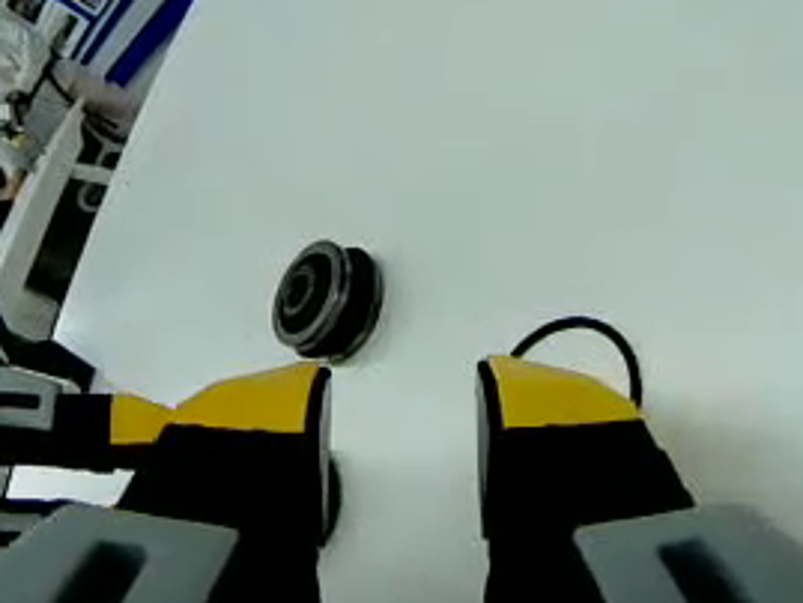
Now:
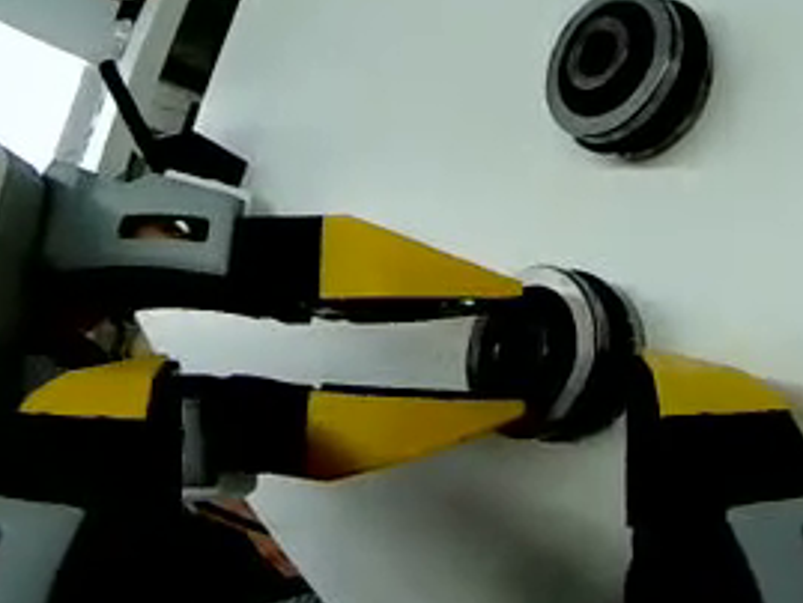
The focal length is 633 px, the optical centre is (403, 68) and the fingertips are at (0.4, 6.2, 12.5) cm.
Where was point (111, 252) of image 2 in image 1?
out of view
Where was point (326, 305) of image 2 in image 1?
[121, 452]
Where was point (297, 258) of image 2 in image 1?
[96, 420]
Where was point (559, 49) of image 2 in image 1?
[280, 287]
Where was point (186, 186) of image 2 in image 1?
[29, 376]
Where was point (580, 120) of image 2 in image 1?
[287, 336]
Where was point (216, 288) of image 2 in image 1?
[47, 442]
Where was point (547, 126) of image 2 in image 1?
[274, 339]
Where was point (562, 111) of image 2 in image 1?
[280, 330]
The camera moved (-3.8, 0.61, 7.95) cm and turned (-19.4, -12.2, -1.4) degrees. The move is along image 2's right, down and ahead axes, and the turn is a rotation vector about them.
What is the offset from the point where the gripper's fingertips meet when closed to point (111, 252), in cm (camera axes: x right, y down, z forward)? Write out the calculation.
In image 1: out of view, so can't triangulate
Estimated depth ~ 14.2 cm
Right of the camera ~ -7.3 cm
Down from the camera ~ 4.6 cm
From the fingertips = (right, down, depth) - fingertips = (-7.3, 4.6, 14.2) - (0.4, 6.2, 12.5) = (-7.7, -1.6, 1.7) cm
If I closed now, would that point be between the fingertips? no
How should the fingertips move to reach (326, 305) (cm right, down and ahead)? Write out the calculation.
In image 1: (121, 452)
Lens distortion: too large to triangulate
Estimated depth ~ 13.7 cm
Right of the camera ~ -1.8 cm
Down from the camera ~ 5.4 cm
From the fingertips = (right, down, depth) - fingertips = (-1.8, 5.4, 13.7) - (0.4, 6.2, 12.5) = (-2.2, -0.8, 1.2) cm
If I closed now, would that point be between the fingertips? maybe
